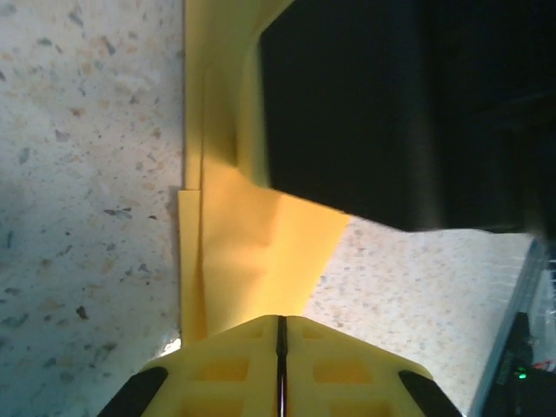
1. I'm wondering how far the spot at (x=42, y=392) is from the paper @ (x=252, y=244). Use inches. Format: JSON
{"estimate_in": 2.7}
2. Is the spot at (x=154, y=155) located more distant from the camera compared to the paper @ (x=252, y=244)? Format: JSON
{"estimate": false}
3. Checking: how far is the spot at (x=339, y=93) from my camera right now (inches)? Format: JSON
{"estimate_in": 2.6}
